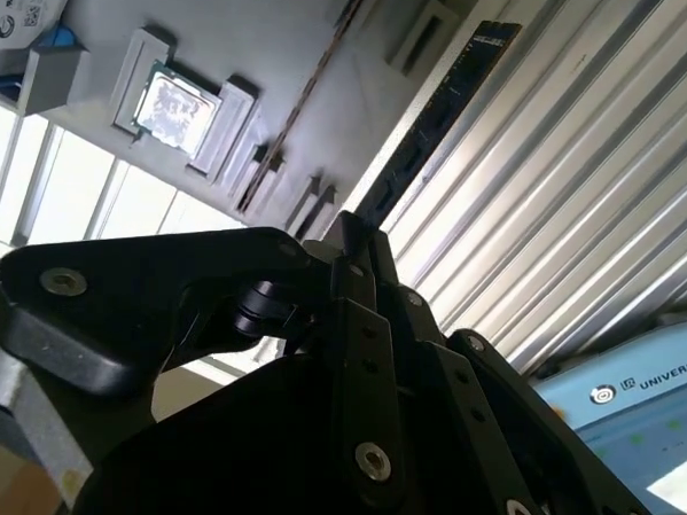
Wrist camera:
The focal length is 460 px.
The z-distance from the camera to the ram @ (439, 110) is 14.0cm.
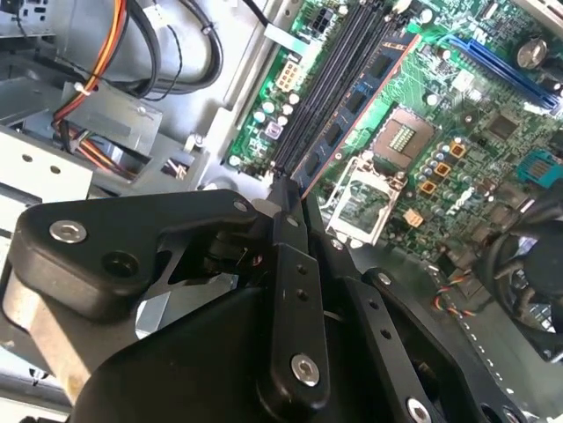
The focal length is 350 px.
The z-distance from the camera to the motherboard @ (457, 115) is 27.4cm.
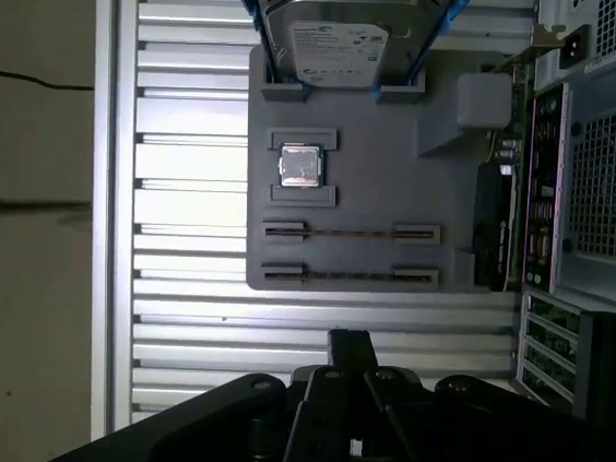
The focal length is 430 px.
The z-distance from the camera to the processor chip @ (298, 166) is 35.2cm.
